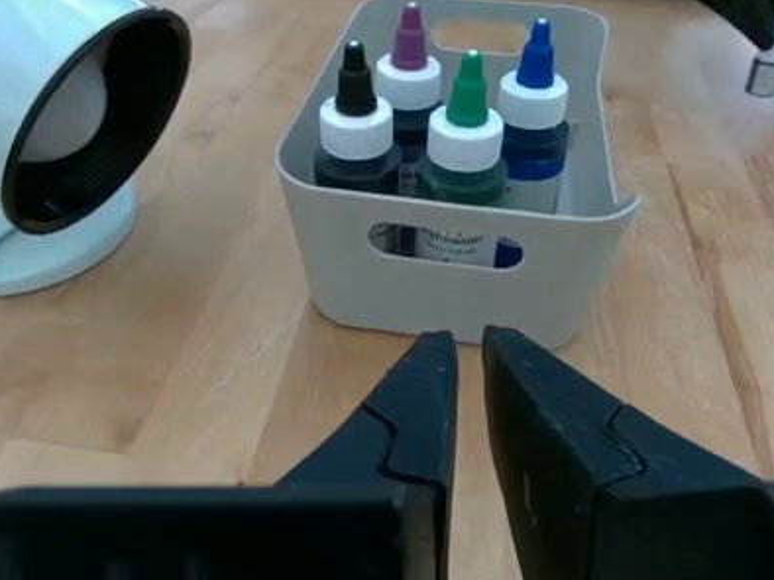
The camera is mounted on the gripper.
Operator: In the approach direction, what's the distance between the fingertips and the tray at pixel (358, 217) (inches)? Number only.
Robot: 4.5
Operator: Is the gripper more to the left than the tray at pixel (358, 217) is?
Robot: No.
